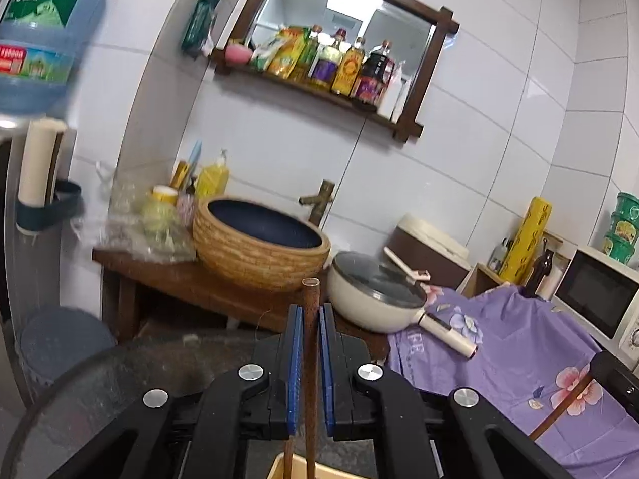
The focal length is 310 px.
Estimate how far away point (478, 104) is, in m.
1.014
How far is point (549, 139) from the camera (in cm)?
105.6
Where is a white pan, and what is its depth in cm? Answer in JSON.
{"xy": [381, 299], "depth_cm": 71.4}
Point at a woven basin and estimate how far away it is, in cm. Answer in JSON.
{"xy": [255, 245], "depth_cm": 67.6}
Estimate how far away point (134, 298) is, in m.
0.688
